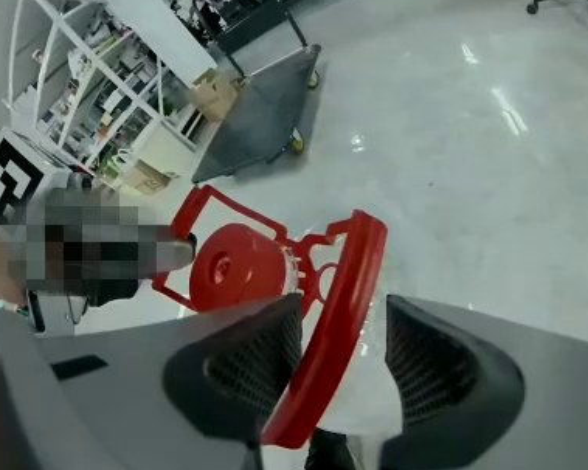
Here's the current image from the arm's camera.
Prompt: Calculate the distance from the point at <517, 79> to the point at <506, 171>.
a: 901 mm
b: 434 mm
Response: b

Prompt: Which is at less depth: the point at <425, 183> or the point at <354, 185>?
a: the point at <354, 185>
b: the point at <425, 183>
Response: b

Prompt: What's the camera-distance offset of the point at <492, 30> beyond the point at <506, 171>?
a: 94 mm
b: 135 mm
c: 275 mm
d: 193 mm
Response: b

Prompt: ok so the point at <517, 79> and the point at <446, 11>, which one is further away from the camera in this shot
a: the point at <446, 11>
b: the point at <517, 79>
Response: a

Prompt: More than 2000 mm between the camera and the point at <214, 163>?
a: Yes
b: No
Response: b

